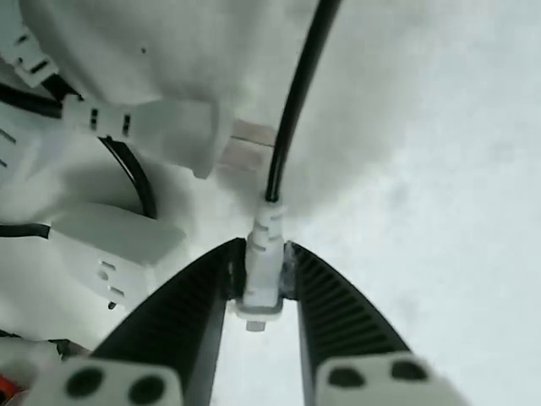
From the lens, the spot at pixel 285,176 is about 0.120 meters away.
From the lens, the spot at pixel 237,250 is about 0.123 meters away.
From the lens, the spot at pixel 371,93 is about 0.099 meters away.
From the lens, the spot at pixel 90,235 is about 0.127 meters away.
